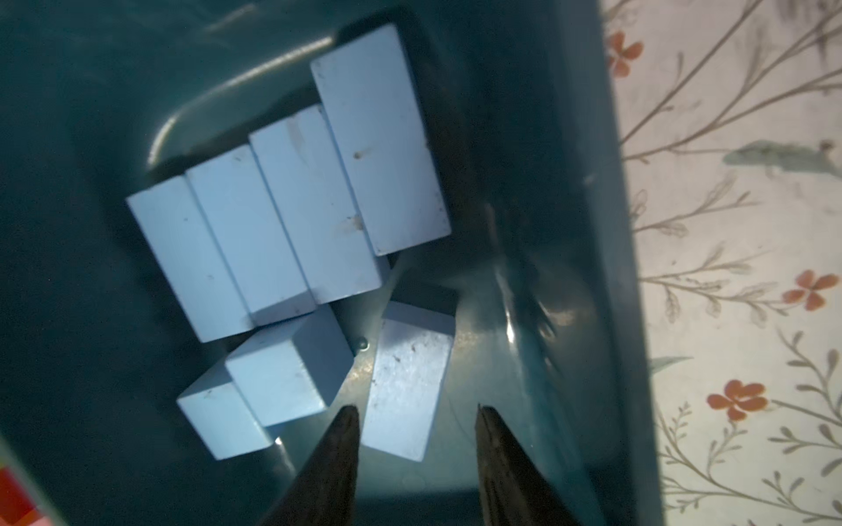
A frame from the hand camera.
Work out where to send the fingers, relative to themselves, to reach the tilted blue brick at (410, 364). Left: 0.3 cm, up: 0.4 cm, forward: 2.0 cm
